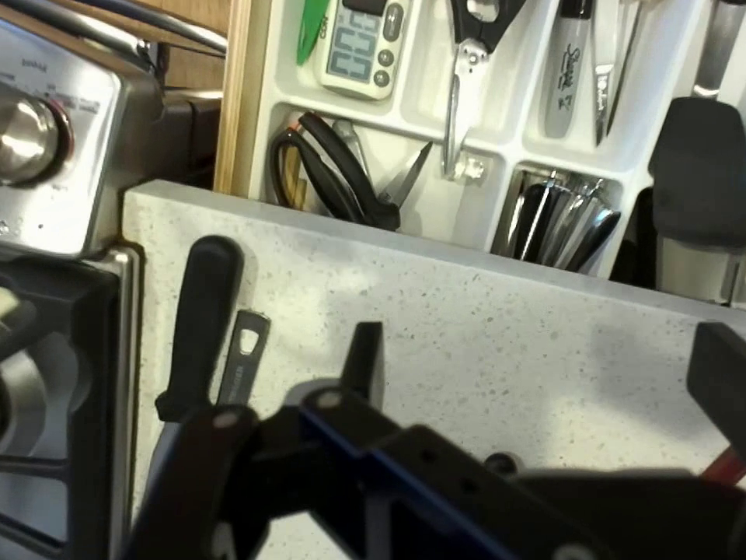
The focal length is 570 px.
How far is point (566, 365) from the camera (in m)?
0.37
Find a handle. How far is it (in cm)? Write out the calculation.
Position in the image: (214, 269)
Edge pixels: (175, 325), (224, 335)
Size in pixels = √((224 − 175)² + (335 − 325)²) = 50 px
Real size ≈ 3.2 cm
Distance from the camera = focal length × real size / size in pixels = 570 × 3.2 / 50 = 36.5 cm
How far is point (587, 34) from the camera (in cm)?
42.7
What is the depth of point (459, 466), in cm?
8.8
